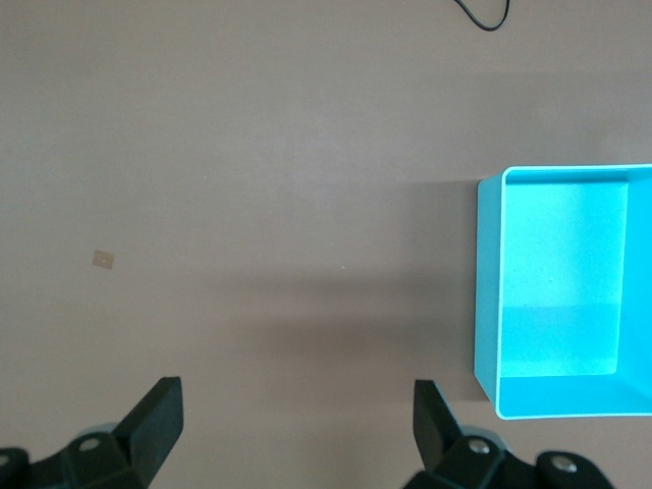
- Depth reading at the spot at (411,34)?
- 55.0 cm
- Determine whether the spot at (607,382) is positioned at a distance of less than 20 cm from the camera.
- no
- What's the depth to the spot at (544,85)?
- 56.0 cm
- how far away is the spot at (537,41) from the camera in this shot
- 55.3 cm
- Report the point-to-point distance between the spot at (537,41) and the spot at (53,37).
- 68.0 cm
